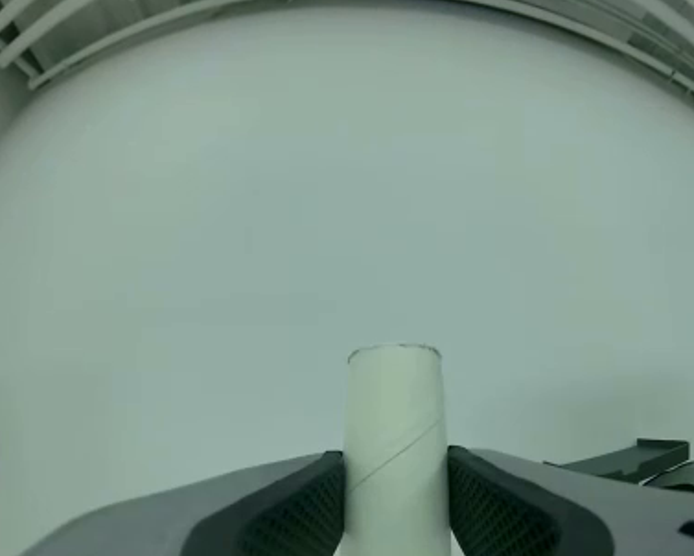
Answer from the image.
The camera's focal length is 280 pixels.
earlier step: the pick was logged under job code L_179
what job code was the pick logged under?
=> the pick was logged under job code L_179.
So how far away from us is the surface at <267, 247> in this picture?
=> 41.0 cm
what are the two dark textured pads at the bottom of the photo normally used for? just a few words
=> gripping and holding objects
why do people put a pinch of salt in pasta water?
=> it seasons the pasta as it cooks.
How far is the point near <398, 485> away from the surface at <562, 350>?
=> 34.5 cm
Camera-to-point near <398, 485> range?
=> 8.9 cm
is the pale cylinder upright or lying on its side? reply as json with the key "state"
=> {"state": "upright"}
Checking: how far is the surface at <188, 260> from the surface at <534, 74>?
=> 101.6 cm
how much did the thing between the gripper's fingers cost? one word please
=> unknown
